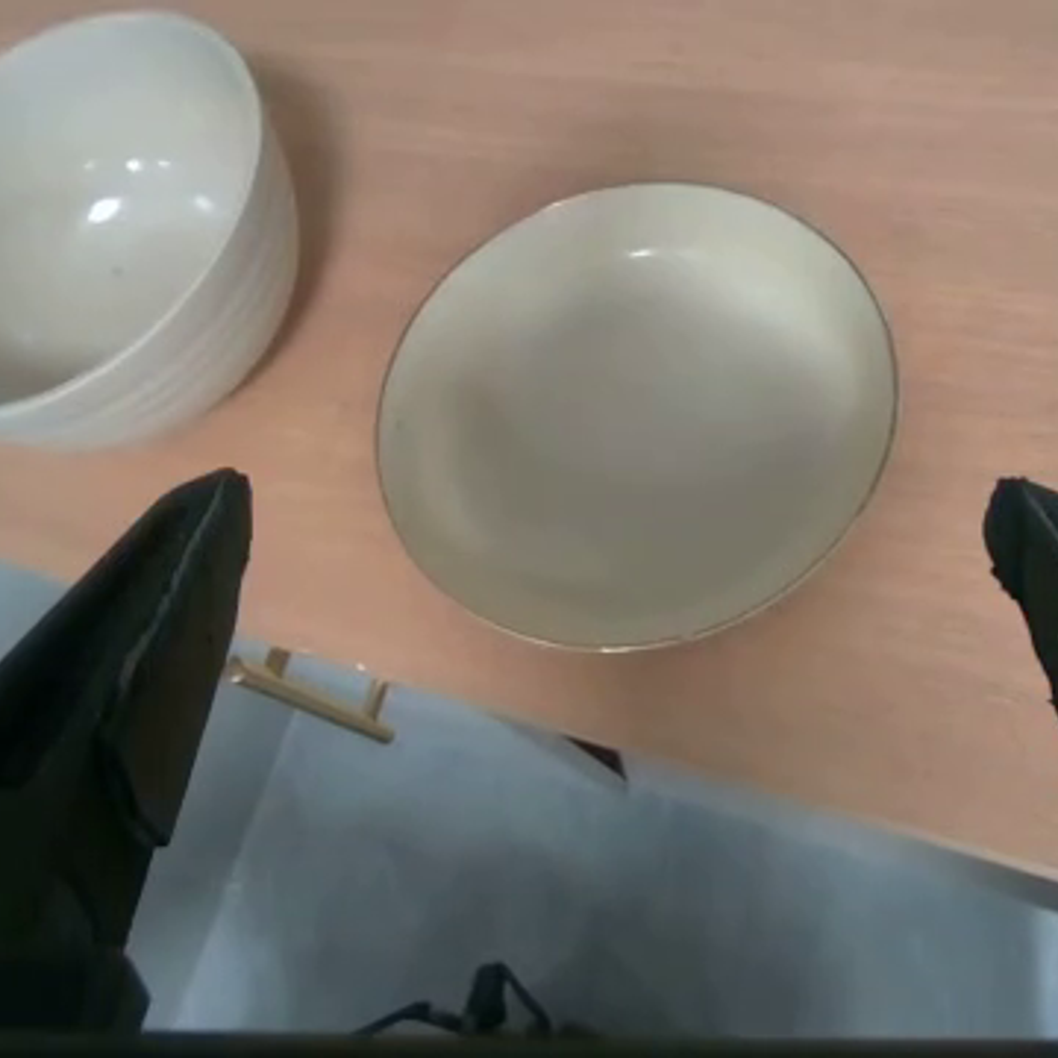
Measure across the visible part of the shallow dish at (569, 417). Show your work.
Physical size: about 13.7 cm
Edge pixels: (377, 417), (894, 417)
Size in pixels = 894 - 377 = 517 px
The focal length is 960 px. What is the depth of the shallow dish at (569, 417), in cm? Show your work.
Depth = focal length * physical size / size in pixels = 960 * 13.7 / 517 = 25.4 cm
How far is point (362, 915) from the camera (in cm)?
101.3
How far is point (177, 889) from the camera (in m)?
1.005
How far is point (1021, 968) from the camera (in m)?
0.833
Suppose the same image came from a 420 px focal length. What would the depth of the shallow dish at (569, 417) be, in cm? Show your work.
Depth = focal length * physical size / size in pixels = 420 * 13.7 / 517 = 11.1 cm
